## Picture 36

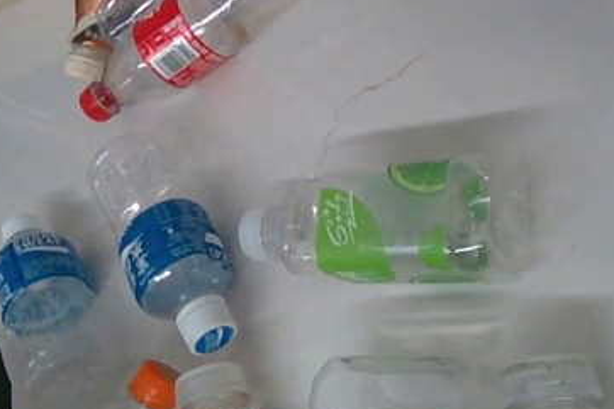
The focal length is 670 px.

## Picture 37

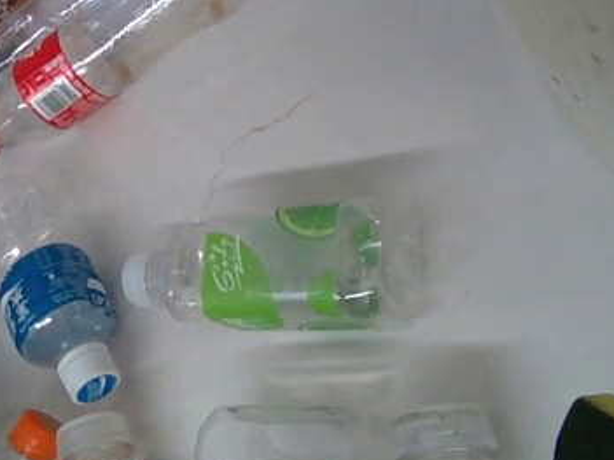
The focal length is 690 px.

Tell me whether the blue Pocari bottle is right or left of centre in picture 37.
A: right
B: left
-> B
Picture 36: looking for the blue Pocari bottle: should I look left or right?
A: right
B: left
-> B
